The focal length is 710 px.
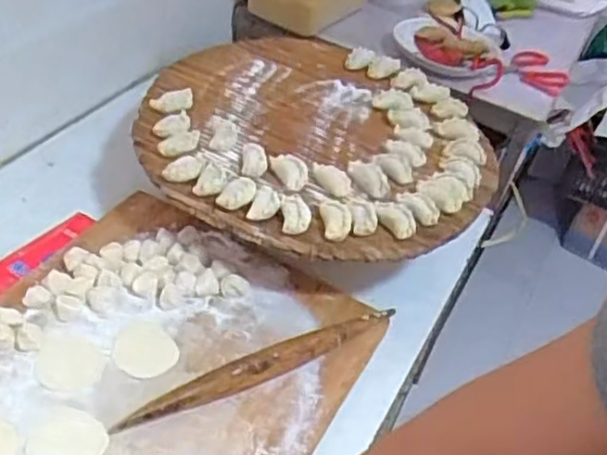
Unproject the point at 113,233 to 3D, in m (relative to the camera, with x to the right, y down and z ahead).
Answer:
(-0.241, 0.007, 0.895)

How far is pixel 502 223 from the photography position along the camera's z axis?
1814mm

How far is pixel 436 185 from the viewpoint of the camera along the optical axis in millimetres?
853

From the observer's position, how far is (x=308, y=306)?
83.7 cm

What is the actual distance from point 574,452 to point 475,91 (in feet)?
3.01

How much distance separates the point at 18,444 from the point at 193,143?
385 mm

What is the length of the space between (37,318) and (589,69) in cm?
159.9

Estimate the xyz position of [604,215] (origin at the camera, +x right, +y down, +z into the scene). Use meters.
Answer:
(0.860, -0.034, 2.077)

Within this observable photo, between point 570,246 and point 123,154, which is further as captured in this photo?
point 570,246

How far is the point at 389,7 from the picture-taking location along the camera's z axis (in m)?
1.39

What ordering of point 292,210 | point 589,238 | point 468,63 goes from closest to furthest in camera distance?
point 292,210
point 468,63
point 589,238

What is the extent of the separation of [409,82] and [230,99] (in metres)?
0.26

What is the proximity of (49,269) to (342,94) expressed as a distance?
47.4 centimetres

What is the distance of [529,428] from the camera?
38.7 cm

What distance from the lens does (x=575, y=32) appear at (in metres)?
1.52

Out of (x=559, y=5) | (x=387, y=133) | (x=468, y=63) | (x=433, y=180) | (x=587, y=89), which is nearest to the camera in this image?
(x=433, y=180)

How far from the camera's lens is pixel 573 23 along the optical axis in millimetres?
1533

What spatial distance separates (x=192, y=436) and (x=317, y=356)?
16.5 cm

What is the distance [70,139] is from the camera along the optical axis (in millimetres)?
1028

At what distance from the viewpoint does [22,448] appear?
639mm

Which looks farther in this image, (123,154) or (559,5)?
(559,5)

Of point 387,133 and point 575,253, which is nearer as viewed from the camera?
point 387,133

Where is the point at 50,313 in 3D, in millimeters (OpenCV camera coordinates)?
(-273, 93, 760)
